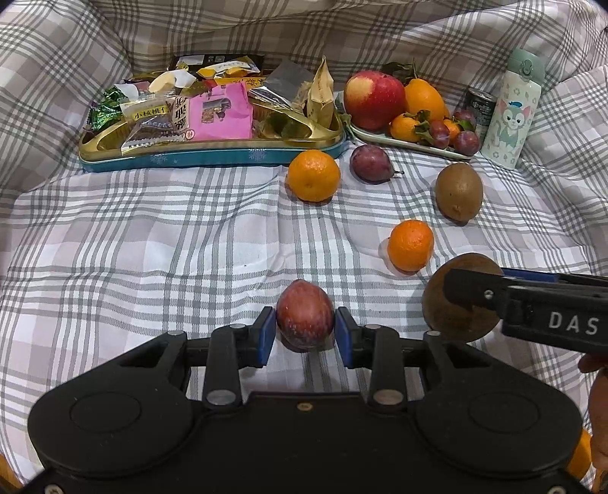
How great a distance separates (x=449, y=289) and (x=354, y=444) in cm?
12.9

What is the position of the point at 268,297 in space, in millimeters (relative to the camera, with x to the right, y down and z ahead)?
(-25, 34, 186)

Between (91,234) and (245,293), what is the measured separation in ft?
0.50

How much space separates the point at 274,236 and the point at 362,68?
0.31 meters

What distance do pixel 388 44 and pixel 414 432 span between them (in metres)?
0.42

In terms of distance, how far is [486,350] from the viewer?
178mm

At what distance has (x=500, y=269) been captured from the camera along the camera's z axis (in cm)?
15.9

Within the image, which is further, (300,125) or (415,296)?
(300,125)

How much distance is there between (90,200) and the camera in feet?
0.71

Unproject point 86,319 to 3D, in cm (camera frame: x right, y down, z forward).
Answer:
(-15.8, 5.2, 15.4)

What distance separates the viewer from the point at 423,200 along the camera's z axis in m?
0.26

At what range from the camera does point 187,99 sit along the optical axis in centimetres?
24.5

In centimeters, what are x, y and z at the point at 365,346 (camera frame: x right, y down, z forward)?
(2.3, 3.9, 10.4)

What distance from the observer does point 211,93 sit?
0.25 m

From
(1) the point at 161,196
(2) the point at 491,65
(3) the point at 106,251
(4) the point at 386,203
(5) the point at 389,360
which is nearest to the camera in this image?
(5) the point at 389,360

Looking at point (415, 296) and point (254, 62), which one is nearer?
point (415, 296)

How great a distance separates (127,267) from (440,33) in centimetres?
45.3

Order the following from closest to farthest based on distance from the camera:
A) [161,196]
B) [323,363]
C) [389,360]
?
[389,360] → [323,363] → [161,196]

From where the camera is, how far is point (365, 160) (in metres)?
0.26

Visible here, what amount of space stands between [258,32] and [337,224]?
0.32 m

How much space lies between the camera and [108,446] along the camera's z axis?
1.39 inches

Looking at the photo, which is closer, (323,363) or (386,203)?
(323,363)

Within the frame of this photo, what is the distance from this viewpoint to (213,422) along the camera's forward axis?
0.05 metres
